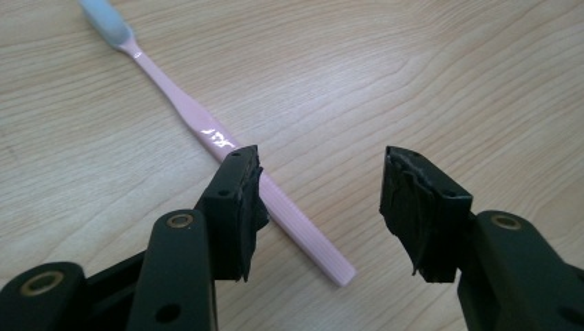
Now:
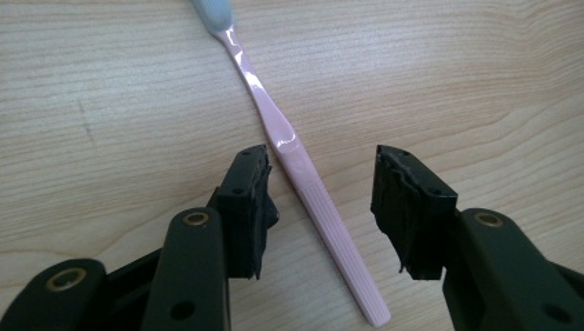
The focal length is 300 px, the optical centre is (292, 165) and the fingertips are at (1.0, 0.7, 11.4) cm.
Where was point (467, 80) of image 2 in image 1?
[359, 42]
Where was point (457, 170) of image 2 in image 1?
[379, 117]
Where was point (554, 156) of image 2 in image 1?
[465, 89]
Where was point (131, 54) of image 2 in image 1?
[44, 79]
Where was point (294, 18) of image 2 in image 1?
[188, 24]
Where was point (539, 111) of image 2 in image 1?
[434, 54]
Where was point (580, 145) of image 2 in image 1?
[484, 75]
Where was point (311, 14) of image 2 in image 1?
[203, 18]
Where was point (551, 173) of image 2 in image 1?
[468, 103]
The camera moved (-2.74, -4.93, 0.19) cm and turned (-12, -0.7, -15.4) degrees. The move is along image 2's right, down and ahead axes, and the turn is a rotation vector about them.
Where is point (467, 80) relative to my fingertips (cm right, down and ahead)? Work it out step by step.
Same point in image 1: (359, 42)
Lens distortion: small
With the camera's turn undone = (359, 42) rotated by (12, 0.7, 15.4) degrees = (413, -13)
Shift in y = -13 - 80 = -93 px
Pixels from centre = -13 - 165 = -178 px
Depth = (focal length · move down - pixels from centre · move ahead) / shift = (300 · (-4.93) - (-178) · 0.19) / (-93) = (-1479 - (-33.82)) / (-93) = -1445.18 / (-93) = 15.5 cm
Right of the camera = (x - centre x) · depth / focal length = (467 - 292) · 15.5 / 300 = 9.0 cm
Down from the camera = (y - centre y) · depth / focal length = (80 - 165) · 15.5 / 300 = -4.4 cm
From the fingertips = (right, down, depth) - fingertips = (9.0, -4.4, 15.5) - (1.0, 0.7, 11.4) = (8.0, -5.1, 4.1) cm
Would the fingertips close on that exact spot? no
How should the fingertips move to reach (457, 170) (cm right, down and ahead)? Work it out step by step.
Same point in image 1: (379, 117)
Lens distortion: small
With the camera's turn undone = (379, 117) rotated by (12, 0.7, 15.4) degrees = (406, 77)
Shift in y = 77 - 170 = -93 px
Pixels from centre = 77 - 165 = -88 px
Depth = (focal length · move down - pixels from centre · move ahead) / shift = (300 · (-4.93) - (-88) · 0.19) / (-93) = (-1479 - (-16.72)) / (-93) = -1462.28 / (-93) = 15.7 cm
Right of the camera = (x - centre x) · depth / focal length = (457 - 292) · 15.7 / 300 = 8.6 cm
Down from the camera = (y - centre y) · depth / focal length = (170 - 165) · 15.7 / 300 = 0.3 cm
From the fingertips = (right, down, depth) - fingertips = (8.6, 0.3, 15.7) - (1.0, 0.7, 11.4) = (7.6, -0.4, 4.3) cm
Would the fingertips close on that exact spot? no
